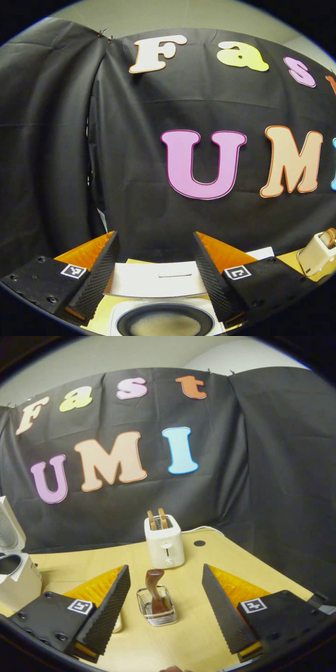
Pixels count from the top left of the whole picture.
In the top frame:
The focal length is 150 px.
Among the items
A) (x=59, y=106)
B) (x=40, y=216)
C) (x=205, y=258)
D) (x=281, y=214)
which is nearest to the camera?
(x=205, y=258)

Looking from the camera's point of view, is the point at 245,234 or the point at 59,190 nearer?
the point at 59,190

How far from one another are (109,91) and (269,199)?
805 mm

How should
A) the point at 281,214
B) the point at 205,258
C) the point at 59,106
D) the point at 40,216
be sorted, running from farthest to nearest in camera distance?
the point at 281,214
the point at 59,106
the point at 40,216
the point at 205,258

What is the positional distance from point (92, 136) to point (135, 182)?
0.862 ft

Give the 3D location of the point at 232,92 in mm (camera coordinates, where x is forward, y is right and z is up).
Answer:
(444, 242, 313)

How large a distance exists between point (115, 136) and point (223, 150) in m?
0.398

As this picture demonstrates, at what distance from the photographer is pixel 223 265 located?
77 mm

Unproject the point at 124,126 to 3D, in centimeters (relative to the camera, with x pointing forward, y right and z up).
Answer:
(53.9, -16.7, 18.4)

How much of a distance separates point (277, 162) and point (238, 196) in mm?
206

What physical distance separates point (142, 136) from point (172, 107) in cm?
16.6

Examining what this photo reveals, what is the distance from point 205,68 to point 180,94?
176 millimetres

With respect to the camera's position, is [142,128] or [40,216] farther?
[142,128]

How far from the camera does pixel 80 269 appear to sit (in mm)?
60

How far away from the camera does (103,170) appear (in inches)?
20.88

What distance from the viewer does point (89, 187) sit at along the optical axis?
528 mm

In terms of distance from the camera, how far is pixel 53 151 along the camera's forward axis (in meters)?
0.385

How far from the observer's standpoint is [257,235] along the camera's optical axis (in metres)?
0.486

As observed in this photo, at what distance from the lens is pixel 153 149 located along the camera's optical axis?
54.2 cm

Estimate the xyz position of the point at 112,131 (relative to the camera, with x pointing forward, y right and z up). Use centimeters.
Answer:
(52.7, -21.1, 16.0)

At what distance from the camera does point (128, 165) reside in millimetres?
542

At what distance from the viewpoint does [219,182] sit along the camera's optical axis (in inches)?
19.93
